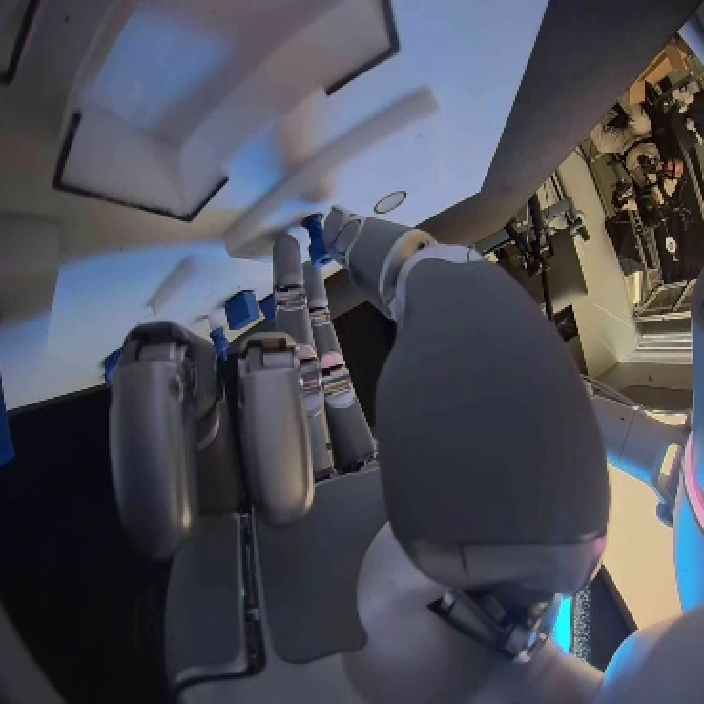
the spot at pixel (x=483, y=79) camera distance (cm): 7.3
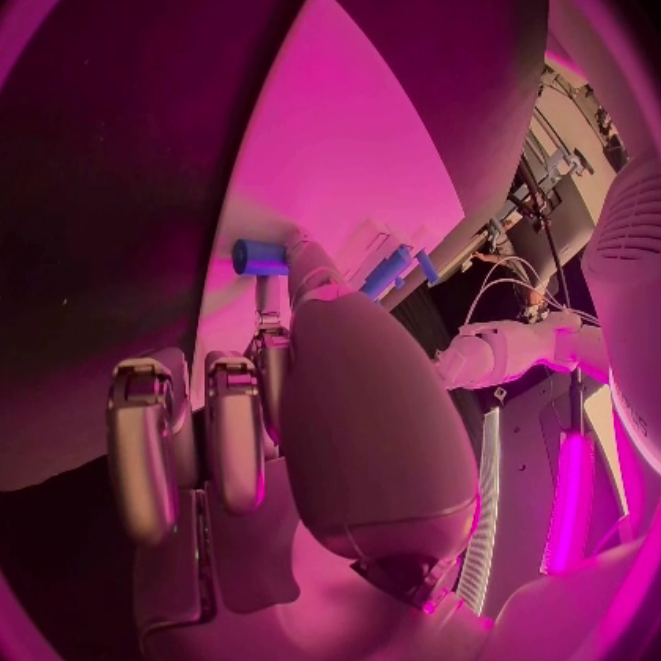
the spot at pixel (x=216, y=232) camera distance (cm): 8.6
